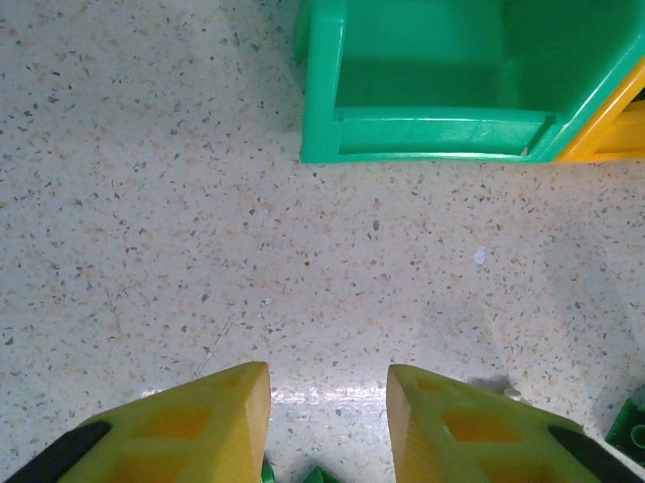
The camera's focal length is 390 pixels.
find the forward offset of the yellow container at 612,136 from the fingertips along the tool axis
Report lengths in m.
0.115 m
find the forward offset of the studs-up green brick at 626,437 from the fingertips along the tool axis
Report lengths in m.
0.098 m
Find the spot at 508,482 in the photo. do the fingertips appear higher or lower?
higher
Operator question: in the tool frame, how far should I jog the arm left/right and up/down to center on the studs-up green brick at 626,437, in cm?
right: 18.9 cm, down: 14.9 cm
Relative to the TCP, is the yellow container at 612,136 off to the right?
yes
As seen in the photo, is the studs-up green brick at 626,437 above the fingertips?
no
